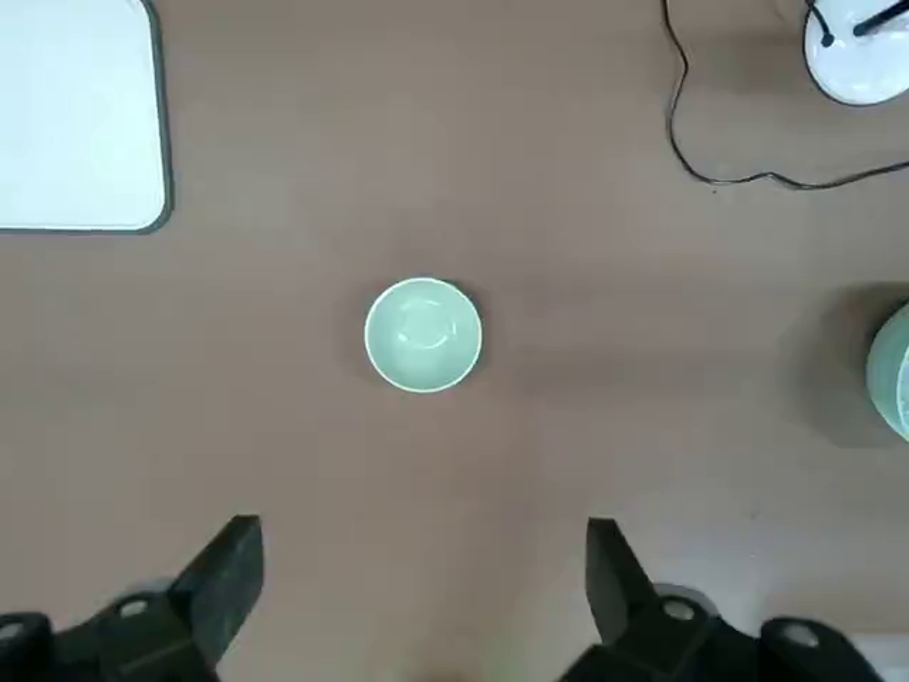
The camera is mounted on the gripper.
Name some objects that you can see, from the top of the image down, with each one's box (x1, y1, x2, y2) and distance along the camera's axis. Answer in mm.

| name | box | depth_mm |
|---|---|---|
| white tray | [0, 0, 172, 233] | 567 |
| light green bowl | [365, 277, 481, 394] | 603 |

